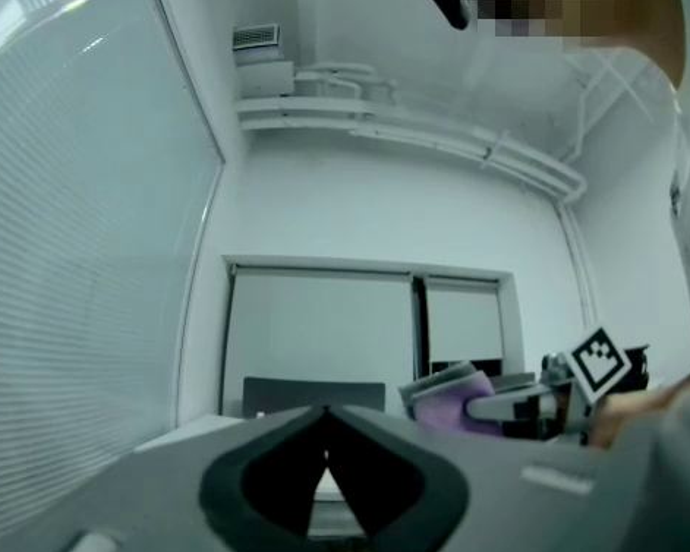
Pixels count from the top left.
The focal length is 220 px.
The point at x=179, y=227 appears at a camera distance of 1.03 m.
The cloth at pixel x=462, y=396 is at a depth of 0.24 m.
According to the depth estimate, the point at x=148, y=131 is 0.71 m from the camera.
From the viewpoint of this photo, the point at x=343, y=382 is 1.24 m away.
